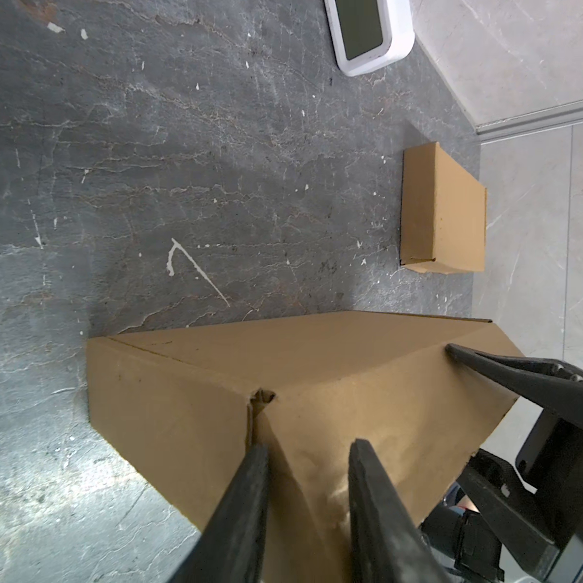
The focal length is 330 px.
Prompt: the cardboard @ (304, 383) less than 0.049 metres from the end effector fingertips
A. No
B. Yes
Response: B.

